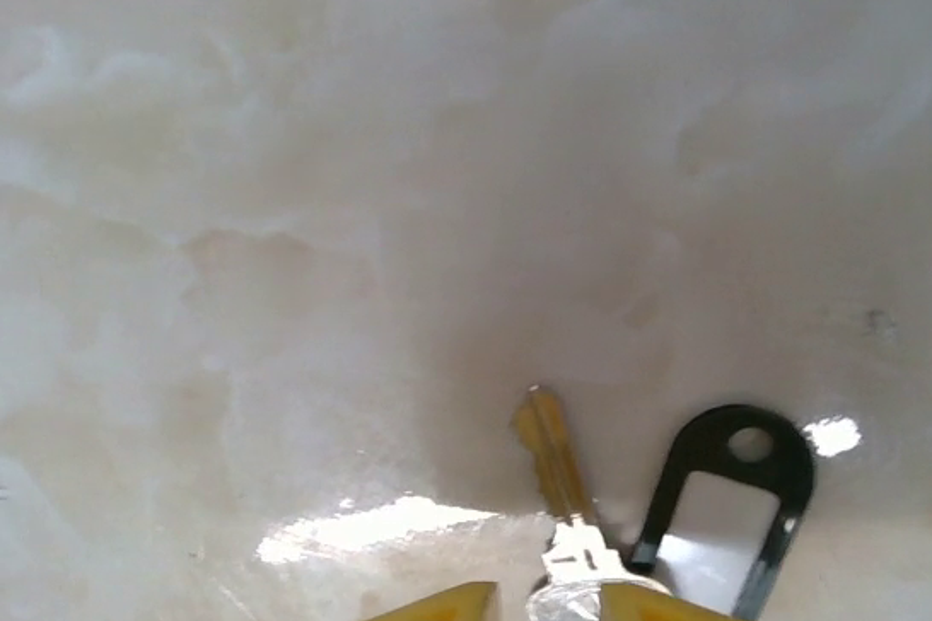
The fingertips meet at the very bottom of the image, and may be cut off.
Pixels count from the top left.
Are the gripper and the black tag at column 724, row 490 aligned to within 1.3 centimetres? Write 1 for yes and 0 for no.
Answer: 0
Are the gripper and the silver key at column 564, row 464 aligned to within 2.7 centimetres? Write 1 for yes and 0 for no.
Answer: 1
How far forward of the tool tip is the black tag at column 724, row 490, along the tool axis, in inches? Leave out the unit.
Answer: 0.6
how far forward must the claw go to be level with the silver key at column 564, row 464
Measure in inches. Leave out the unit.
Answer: 0.7
